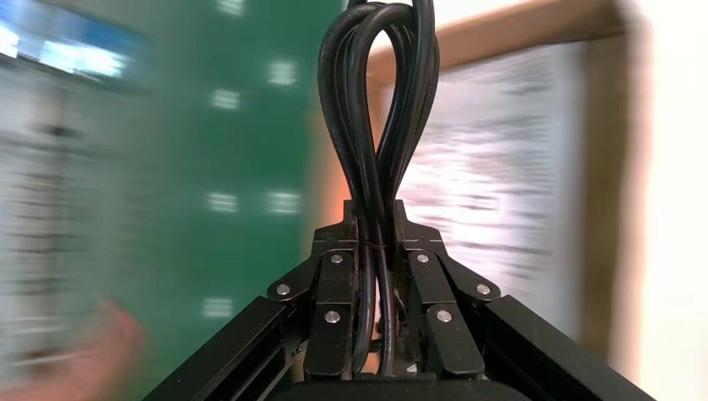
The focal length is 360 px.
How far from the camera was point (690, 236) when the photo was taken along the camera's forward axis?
17.7 centimetres

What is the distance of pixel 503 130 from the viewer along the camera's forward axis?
0.804 ft

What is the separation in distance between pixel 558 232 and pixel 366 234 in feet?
0.470

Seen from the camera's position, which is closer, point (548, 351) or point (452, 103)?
point (548, 351)

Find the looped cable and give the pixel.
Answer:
[371, 99]

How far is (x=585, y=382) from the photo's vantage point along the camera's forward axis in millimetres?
75

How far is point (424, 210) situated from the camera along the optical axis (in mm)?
296

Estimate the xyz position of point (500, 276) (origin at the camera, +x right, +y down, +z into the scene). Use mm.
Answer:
(101, 49, 251)

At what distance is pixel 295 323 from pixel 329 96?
0.078 m

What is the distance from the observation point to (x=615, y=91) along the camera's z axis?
0.196 metres

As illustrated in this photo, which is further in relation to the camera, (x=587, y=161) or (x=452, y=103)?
(x=452, y=103)

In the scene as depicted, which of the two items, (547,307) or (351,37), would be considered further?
(547,307)

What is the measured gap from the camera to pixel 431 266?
114 mm

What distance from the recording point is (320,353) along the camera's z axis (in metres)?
0.082

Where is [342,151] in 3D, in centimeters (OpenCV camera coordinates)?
(-0.5, -2.0, 13.7)

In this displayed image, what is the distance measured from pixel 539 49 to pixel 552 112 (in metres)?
0.041

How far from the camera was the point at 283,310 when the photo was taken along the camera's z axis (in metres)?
0.099

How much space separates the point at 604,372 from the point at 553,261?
0.544ft
